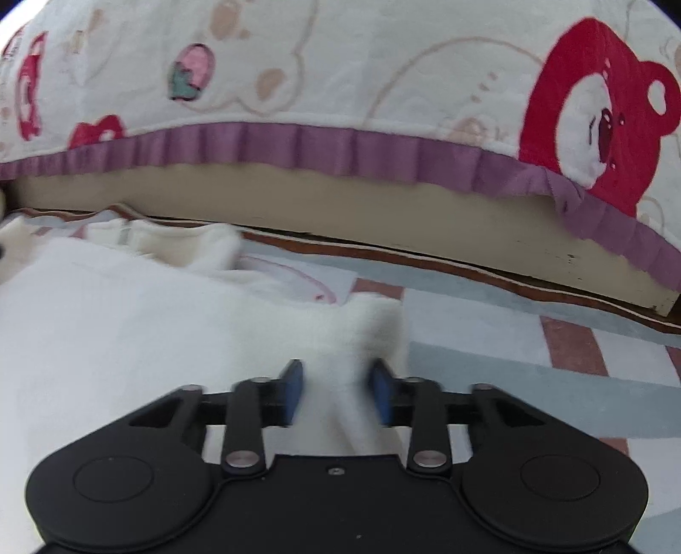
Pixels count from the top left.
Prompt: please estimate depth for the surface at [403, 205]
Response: Around 301 millimetres.

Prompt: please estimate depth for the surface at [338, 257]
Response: Around 328 millimetres.

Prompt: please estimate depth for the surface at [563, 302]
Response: Around 281 millimetres.

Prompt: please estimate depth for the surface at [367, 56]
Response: Around 219 millimetres.

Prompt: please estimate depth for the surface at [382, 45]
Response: Around 209 millimetres.

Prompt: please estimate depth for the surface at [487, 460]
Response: Around 53 millimetres.

